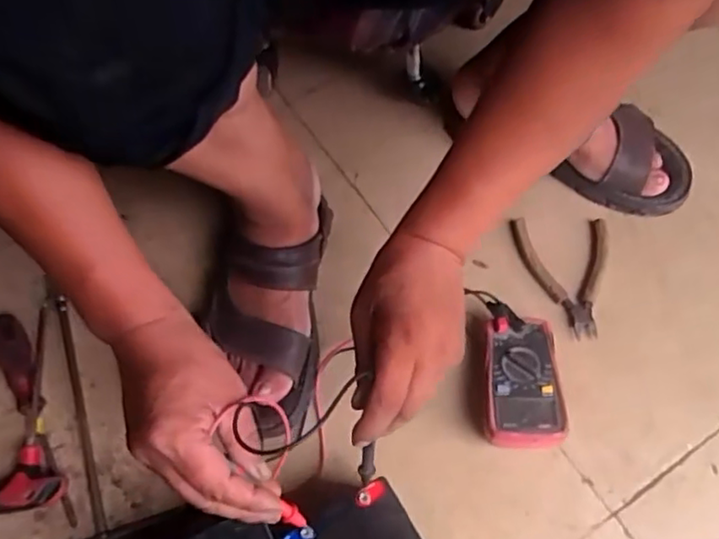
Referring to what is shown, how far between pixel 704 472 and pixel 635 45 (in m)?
0.429

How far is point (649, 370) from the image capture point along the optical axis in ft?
2.071

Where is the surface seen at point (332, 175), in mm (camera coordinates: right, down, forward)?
(-30, -109, 766)

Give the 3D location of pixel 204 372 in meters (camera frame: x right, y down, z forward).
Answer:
(-0.104, 0.071, 0.434)

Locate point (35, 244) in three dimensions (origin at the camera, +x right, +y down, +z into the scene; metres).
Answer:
(-0.212, -0.015, 0.440)

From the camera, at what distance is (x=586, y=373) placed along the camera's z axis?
2.076 ft

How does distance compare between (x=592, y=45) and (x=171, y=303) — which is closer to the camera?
(x=592, y=45)

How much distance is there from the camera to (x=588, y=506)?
1.864 ft

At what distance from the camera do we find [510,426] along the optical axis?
56.6cm

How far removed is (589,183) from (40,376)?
61.4 cm

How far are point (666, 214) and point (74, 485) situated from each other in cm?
68.5

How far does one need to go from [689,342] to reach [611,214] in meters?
0.172

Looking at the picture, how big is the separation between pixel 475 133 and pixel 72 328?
1.577ft

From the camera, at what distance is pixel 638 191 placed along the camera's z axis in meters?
0.693

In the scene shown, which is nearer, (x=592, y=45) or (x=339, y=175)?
(x=592, y=45)

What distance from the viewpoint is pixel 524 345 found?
611mm

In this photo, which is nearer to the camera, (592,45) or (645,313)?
(592,45)

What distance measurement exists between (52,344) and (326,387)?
28.6 centimetres

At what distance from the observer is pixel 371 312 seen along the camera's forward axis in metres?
0.446

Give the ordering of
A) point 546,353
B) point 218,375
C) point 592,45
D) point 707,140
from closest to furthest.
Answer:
point 592,45 < point 218,375 < point 546,353 < point 707,140

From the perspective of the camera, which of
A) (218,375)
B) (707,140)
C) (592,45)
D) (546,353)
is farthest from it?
(707,140)

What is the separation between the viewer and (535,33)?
1.303 ft

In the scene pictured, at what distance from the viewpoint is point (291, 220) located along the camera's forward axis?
596 millimetres
